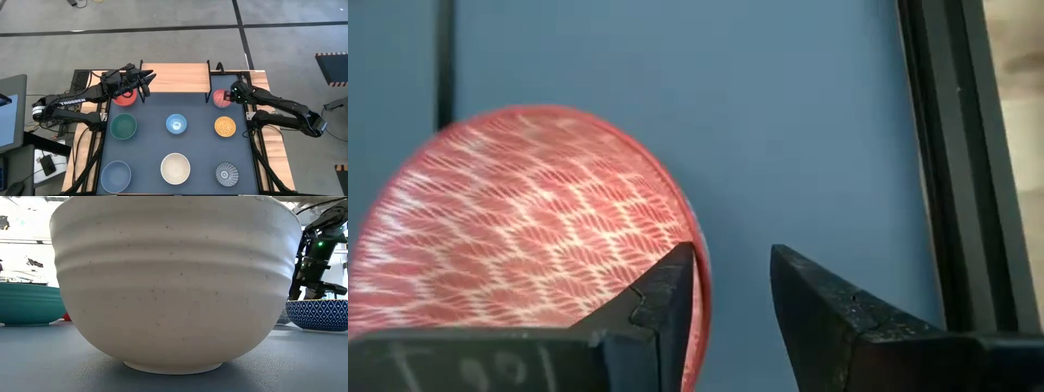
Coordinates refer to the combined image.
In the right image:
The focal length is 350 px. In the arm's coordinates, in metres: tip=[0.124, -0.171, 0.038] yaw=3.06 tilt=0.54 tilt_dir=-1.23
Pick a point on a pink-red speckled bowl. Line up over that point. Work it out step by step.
Pink-red speckled bowl: at (522, 228)
Where the gripper would land: (749, 252)
Offset right in the image ≈ -0.096 m
Offset up in the image ≈ 0.011 m
Image right, in the arm's axes = (cos(yaw), sin(yaw)) = (cos(3.06), sin(3.06)) = (-0.997, 0.082)
Image up, in the arm's axes = (-sin(yaw), cos(yaw)) = (-0.082, -0.997)
Move = offset right × image right + offset up × image up = -0.096 × (-0.997, 0.082) + 0.011 × (-0.082, -0.997) = (0.095, -0.019) m
Target = tip + move = (0.124, -0.171) + (0.095, -0.019) = (0.219, -0.190) m
Length of the move = √(0.095² + (-0.019)²) = 0.097 m
Lined up before the move (within 0.02 m)? 0.097 ≥ 0.02, so no
